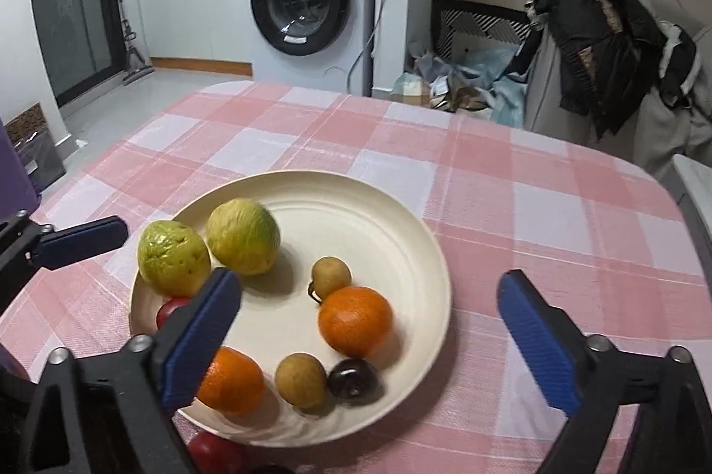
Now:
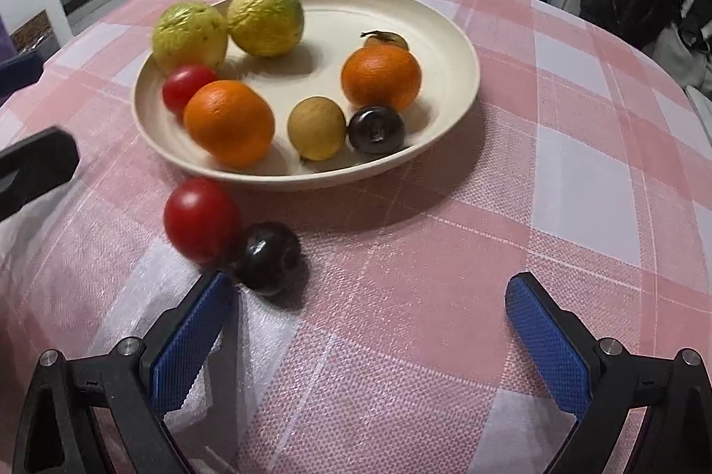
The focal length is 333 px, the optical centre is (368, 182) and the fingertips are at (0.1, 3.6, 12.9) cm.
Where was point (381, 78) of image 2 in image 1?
[353, 334]
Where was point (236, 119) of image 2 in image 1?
[232, 387]
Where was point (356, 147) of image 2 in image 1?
[336, 395]
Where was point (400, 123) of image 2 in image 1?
[373, 377]
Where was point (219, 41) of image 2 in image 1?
[203, 267]
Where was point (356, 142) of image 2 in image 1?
[336, 392]
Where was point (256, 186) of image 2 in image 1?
[257, 447]
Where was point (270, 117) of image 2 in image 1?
[260, 377]
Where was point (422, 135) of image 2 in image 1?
[396, 370]
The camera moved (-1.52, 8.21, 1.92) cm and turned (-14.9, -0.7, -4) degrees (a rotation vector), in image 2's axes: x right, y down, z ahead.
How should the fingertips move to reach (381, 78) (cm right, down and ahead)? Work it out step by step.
Same point in image 1: (353, 334)
Lens distortion: too large to triangulate
Estimated depth ≈ 15.1 cm
Right of the camera ≈ 0.6 cm
Down from the camera ≈ -4.9 cm
From the fingertips = (right, down, depth) − fingertips = (0.6, -4.9, 15.1) − (0.1, 3.6, 12.9) = (0.5, -8.5, 2.2) cm
If I closed now, would that point be between the fingertips? no
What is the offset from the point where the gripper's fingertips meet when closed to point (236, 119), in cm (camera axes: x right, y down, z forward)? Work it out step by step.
Same point in image 1: (232, 387)
Lens distortion: too large to triangulate
Estimated depth ≈ 12.4 cm
Right of the camera ≈ -5.3 cm
Down from the camera ≈ -2.5 cm
From the fingertips = (right, down, depth) − fingertips = (-5.3, -2.5, 12.4) − (0.1, 3.6, 12.9) = (-5.4, -6.1, -0.5) cm
If I closed now, would that point be between the fingertips? no
